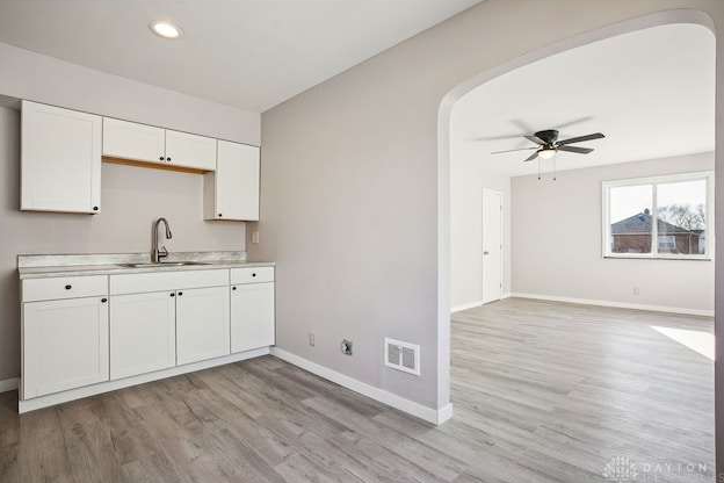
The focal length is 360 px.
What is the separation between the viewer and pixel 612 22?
157cm

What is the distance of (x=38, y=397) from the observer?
2.36m

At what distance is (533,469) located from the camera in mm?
1773

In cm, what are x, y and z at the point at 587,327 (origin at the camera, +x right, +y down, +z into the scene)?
(290, 111, 468)

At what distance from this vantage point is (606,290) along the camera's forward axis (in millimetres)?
6284

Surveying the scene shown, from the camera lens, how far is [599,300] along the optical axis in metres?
6.35

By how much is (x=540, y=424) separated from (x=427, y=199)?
1526 mm

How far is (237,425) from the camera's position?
7.15 ft

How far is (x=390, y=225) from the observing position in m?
2.48

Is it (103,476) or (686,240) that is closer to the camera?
(103,476)

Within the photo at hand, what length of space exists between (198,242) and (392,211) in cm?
217

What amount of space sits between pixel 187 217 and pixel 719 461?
3.86m

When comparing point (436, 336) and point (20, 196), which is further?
point (20, 196)

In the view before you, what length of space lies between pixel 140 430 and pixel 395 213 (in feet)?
6.62

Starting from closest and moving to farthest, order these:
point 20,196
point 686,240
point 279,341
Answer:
point 20,196 < point 279,341 < point 686,240

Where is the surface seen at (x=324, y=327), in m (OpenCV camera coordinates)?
(-0.31, 0.71, 2.99)

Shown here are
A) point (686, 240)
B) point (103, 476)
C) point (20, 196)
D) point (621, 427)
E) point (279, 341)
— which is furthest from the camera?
point (686, 240)

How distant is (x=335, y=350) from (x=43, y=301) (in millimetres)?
1987

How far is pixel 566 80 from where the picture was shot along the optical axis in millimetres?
2979

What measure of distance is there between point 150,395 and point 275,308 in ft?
4.06

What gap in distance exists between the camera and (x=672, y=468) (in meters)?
1.79

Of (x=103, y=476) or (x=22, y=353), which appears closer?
(x=103, y=476)

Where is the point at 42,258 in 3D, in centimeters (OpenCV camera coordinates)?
(-245, 13, 277)
